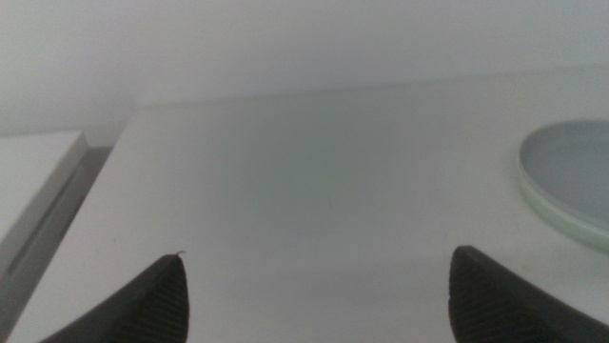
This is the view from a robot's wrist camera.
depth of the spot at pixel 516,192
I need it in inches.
Roughly 15.7in from the viewpoint.
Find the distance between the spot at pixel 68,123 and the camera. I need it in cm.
Depth: 63.6cm.
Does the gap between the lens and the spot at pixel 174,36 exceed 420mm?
yes
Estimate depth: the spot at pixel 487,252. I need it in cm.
I'd estimate 34.1cm.
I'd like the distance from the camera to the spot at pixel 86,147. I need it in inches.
About 22.6in.
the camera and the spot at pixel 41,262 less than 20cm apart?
no
